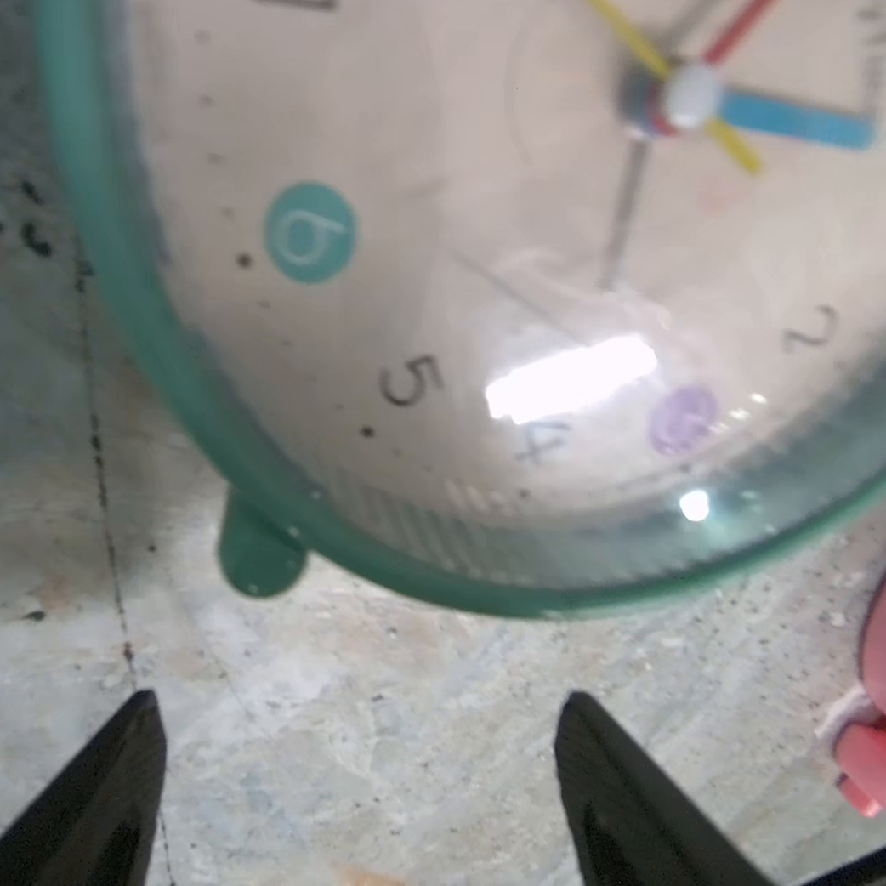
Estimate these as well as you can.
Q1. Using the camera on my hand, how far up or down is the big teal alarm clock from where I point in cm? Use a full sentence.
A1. Aligning the fingers with the big teal alarm clock, as seen in the wrist camera, takes a vertical move of 7.5 centimeters up.

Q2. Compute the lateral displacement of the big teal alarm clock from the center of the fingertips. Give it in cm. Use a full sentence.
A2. The left/right displacement of the big teal alarm clock relative to the tool tip is 3.1 centimeters right.

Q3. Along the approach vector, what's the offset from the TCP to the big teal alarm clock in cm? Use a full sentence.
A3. The axial distance from the jaws to the big teal alarm clock is 1.4 centimeters.

